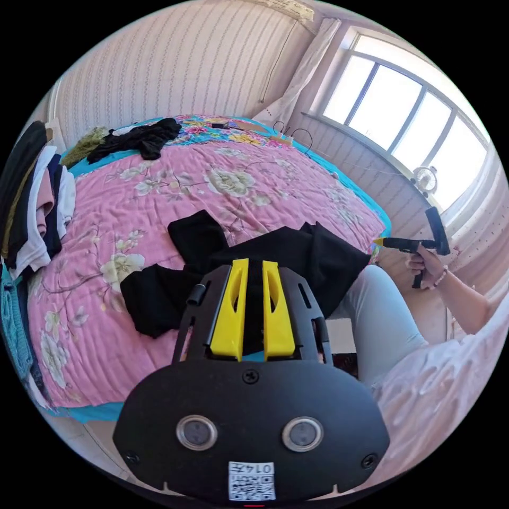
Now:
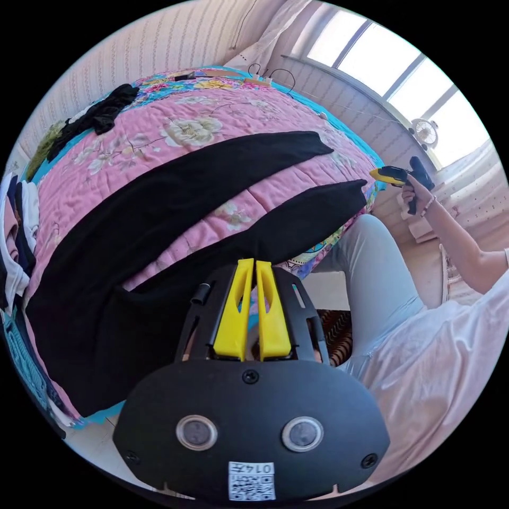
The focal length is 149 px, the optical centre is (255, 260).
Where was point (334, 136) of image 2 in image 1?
[344, 194]
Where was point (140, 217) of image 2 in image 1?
[185, 246]
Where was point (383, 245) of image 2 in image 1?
[385, 291]
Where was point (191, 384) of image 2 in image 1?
on the gripper
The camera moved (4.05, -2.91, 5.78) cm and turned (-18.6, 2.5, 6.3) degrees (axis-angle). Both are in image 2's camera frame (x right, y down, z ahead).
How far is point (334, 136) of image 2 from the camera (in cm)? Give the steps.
Same point in image 1: (344, 194)
Lens distortion: too large to triangulate
Depth ≈ 55.7 cm
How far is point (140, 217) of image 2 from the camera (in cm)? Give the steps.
Same point in image 1: (185, 246)
Lens distortion: too large to triangulate
Depth ≈ 22.6 cm
